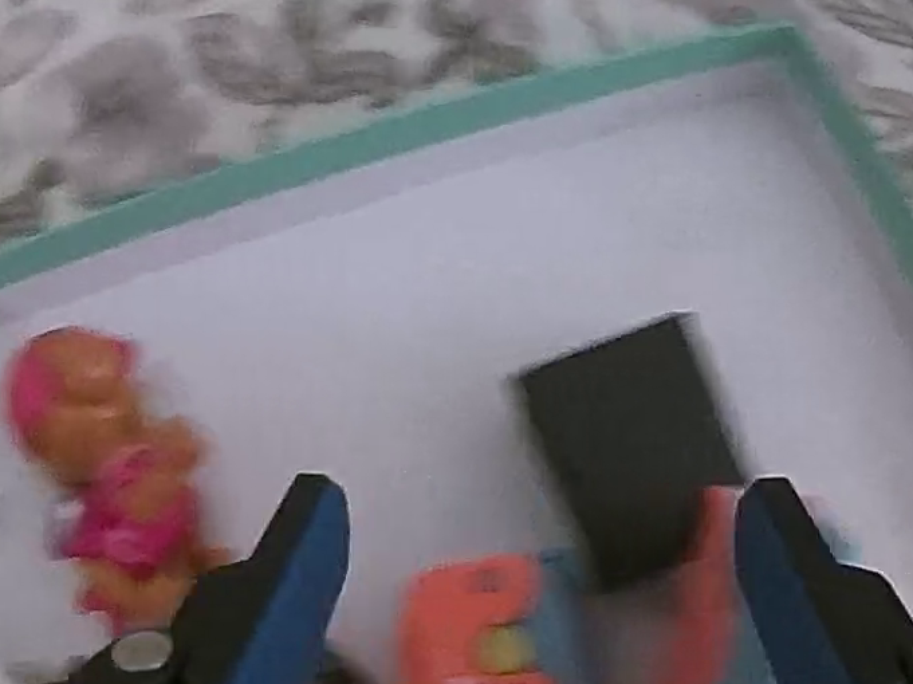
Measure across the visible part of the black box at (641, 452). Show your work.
Physical span ~ 3.7 cm
Endpoints: (557, 485), (721, 423)
Apparent span = sqrt((721 - 557)**2 + (485 - 423)**2) = 175 px
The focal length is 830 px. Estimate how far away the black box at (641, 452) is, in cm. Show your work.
Distance from the camera = focal length * physical span / apparent span = 830 * 3.7 / 175 = 17.5 cm
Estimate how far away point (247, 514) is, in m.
0.191
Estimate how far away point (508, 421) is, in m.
0.200
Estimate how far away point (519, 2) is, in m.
0.262
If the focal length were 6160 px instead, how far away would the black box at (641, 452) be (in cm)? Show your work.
Distance from the camera = focal length * physical span / apparent span = 6160 * 3.7 / 175 = 130.2 cm
